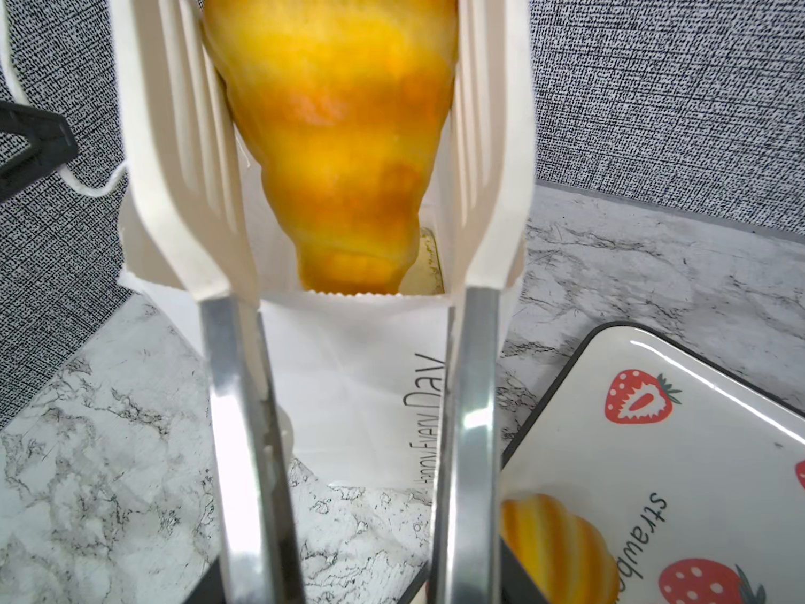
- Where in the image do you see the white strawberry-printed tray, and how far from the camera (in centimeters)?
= (732,444), 29.2 cm
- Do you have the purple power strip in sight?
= No
